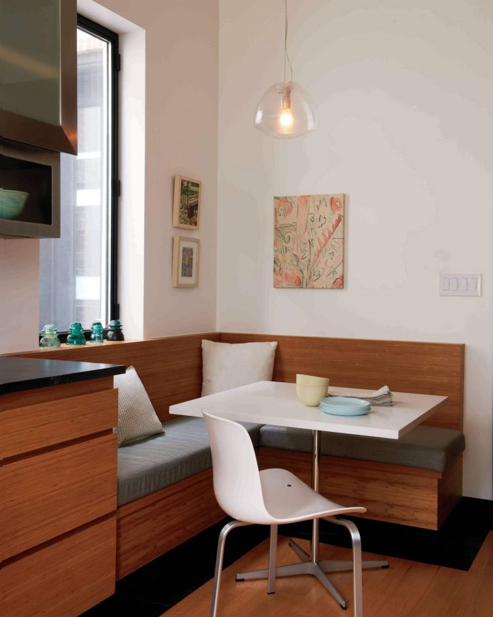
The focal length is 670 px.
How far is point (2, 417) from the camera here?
6.21ft

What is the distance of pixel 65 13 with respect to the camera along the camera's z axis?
101 inches

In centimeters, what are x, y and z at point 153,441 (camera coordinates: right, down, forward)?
(-42, 59, 298)

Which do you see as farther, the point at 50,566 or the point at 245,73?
the point at 245,73

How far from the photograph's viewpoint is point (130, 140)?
369cm

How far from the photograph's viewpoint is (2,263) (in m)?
2.68

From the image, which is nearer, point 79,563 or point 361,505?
point 79,563

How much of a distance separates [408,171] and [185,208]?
130 cm

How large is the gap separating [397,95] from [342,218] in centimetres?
74

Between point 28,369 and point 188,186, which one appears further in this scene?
point 188,186

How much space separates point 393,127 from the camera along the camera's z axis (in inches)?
148

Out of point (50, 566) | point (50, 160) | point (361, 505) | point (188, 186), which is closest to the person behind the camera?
point (50, 566)

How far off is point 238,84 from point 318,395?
2450 mm

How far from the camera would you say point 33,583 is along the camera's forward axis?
2023 millimetres

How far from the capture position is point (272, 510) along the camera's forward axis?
2.05 meters

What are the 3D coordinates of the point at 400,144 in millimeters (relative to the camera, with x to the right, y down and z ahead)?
(860, -919, 3748)

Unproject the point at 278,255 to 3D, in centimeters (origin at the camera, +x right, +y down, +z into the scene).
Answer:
(19, -33, 409)

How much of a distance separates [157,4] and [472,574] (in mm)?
3235

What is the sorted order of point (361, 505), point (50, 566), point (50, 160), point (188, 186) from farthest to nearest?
1. point (188, 186)
2. point (361, 505)
3. point (50, 160)
4. point (50, 566)

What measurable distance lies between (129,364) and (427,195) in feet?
6.08

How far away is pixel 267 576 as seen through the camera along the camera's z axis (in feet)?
8.35

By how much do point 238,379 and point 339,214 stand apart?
1117 mm

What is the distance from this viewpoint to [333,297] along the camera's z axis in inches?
155
